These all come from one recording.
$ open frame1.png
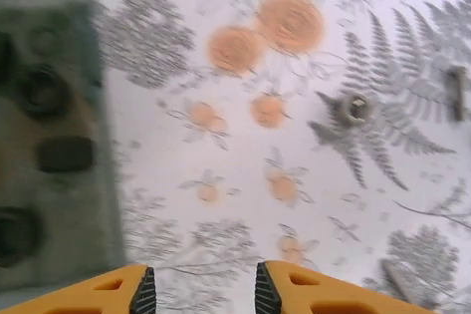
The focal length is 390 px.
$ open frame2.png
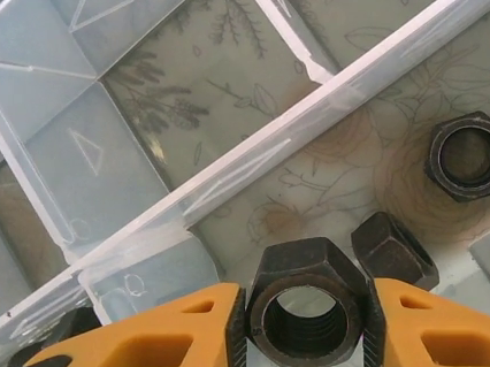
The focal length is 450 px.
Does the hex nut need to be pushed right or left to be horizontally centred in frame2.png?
left
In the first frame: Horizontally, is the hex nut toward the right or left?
left
